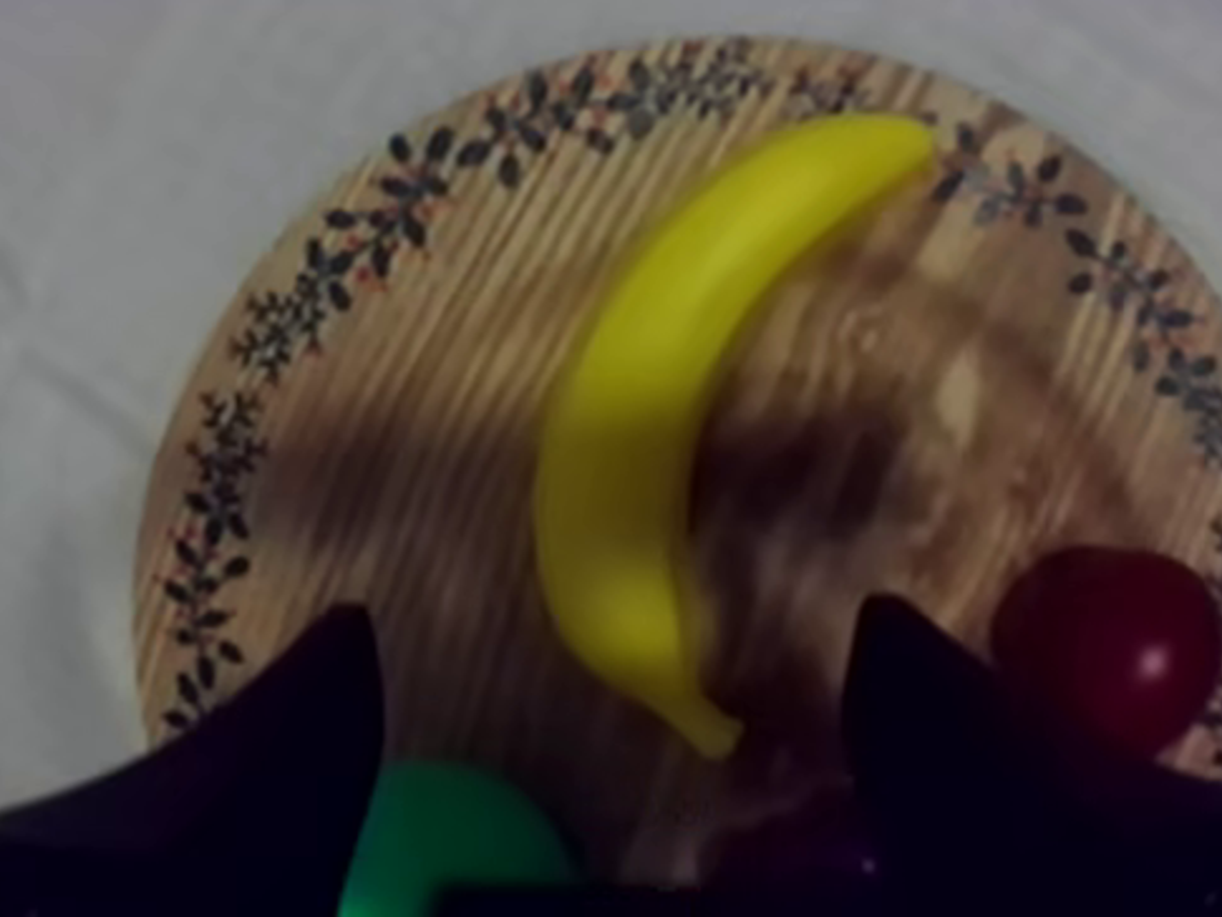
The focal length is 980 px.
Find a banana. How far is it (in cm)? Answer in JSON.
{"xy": [638, 381], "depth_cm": 21.3}
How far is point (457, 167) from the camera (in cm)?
24.5
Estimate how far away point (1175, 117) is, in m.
0.234
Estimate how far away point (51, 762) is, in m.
0.266
